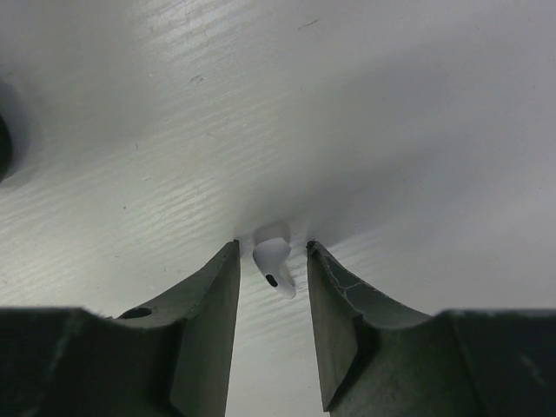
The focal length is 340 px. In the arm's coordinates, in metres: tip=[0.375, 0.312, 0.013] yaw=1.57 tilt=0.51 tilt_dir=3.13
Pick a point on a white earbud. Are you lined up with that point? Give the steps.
White earbud: pixel (271, 252)
Spot straight below the gripper: (273, 247)
Error right in the picture ≈ -0.001 m
Error up in the picture ≈ 0.002 m
Picture right, in the arm's axes = (cos(yaw), sin(yaw)) = (cos(1.57), sin(1.57)) = (0.001, 1.000)
Picture up, in the arm's axes = (-sin(yaw), cos(yaw)) = (-1.000, 0.001)
Move = error right * picture right + error up * picture up = -0.001 * (0.001, 1.000) + 0.002 * (-1.000, 0.001) = (-0.002, -0.001) m
Goal = tip + move = (0.375, 0.312) + (-0.002, -0.001) = (0.373, 0.311) m
Length of the move = sqrt((-0.002)^2 + (-0.001)^2) = 0.002 m
Lined up (within 0.02 m)? 0.002 < 0.02, so yes
